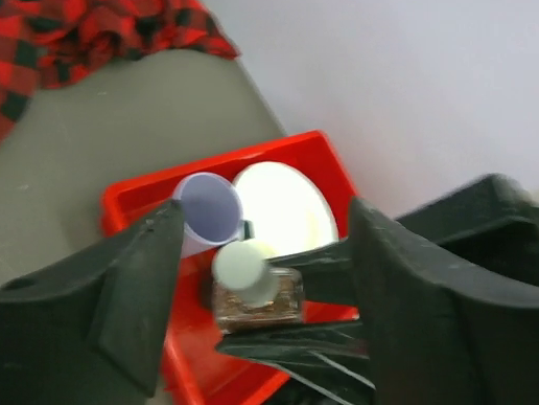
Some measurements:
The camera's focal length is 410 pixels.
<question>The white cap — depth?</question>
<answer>13.2 centimeters</answer>
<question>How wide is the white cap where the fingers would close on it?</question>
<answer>1.6 centimeters</answer>
